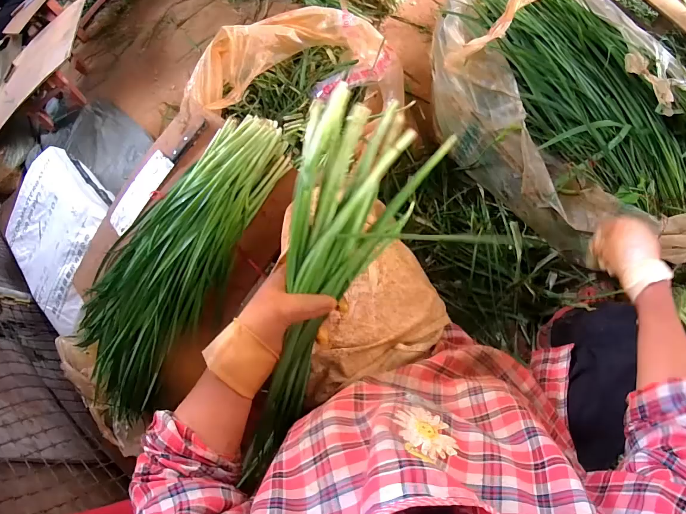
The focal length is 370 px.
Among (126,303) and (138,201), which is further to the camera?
(138,201)

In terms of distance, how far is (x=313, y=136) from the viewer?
1.097 feet

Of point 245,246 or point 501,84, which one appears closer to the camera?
point 501,84

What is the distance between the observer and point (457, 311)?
691 mm

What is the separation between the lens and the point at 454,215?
29.80 inches

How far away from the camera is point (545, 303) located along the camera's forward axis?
0.660 m

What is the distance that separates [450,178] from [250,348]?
62.7cm

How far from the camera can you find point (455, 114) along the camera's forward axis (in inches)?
23.77

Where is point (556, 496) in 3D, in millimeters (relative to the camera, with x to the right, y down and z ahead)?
(144, 169, 182)

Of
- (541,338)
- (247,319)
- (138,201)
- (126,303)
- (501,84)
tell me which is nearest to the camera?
(247,319)

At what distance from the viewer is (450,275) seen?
70.5cm

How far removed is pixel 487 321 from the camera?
2.244 ft

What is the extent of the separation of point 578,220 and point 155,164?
29.26 inches

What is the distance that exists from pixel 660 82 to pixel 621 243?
1.016 ft

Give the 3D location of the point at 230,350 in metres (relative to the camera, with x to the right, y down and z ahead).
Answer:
(-0.106, 0.084, 0.321)

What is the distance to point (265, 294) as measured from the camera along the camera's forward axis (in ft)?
1.111

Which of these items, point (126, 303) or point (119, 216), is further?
point (119, 216)

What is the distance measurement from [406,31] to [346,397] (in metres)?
0.999

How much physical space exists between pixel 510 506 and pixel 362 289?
0.285 metres

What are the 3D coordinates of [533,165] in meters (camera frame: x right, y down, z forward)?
(0.272, -0.138, 0.469)

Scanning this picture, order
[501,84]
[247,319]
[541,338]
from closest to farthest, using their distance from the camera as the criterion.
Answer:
[247,319]
[501,84]
[541,338]

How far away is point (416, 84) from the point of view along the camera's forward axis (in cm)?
84.7

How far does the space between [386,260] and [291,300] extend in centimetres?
15.5
